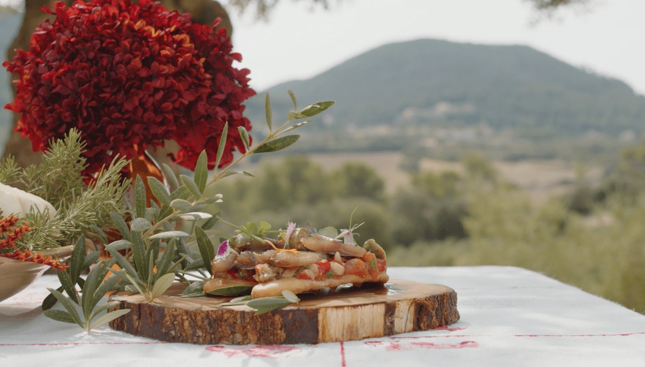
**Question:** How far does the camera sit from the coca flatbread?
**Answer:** 0.564 m.

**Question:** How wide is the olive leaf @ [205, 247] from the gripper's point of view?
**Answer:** 0.013 m.

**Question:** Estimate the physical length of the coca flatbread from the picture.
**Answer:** 0.152 m.

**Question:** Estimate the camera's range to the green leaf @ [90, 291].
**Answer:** 0.558 m.

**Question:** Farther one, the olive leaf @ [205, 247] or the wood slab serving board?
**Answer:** The olive leaf.

